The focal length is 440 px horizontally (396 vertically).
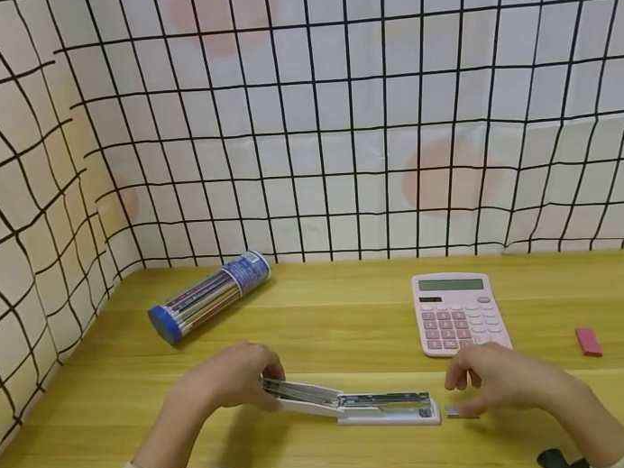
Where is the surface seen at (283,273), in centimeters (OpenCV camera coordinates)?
(-5.2, 7.8, 78.9)

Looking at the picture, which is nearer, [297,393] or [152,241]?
[297,393]

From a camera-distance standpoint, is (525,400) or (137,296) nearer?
(525,400)

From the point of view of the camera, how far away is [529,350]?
60.0 centimetres

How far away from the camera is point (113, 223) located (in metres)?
0.758

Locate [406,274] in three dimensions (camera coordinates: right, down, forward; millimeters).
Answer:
(158, 75, 742)

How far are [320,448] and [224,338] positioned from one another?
226mm

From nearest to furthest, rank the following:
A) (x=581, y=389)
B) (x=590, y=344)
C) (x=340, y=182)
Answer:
1. (x=581, y=389)
2. (x=590, y=344)
3. (x=340, y=182)

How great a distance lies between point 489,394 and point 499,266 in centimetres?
33.9

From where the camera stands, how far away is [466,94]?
63.0 cm

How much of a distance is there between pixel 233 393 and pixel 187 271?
1.405 ft

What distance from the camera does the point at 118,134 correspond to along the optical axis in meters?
0.691

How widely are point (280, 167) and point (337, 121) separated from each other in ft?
0.413

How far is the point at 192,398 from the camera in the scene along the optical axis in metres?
0.421

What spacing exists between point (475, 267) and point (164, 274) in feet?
1.862

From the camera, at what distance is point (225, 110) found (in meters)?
0.662

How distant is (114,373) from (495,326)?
21.31 inches

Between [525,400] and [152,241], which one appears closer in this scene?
[525,400]

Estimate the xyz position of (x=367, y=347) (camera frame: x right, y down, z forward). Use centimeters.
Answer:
(7.7, 17.6, 62.7)

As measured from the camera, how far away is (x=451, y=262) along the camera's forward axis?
30.75 inches

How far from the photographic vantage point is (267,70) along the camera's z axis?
2.039 feet

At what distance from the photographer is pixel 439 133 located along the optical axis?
0.671 metres

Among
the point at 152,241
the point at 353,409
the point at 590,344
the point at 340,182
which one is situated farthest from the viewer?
the point at 152,241
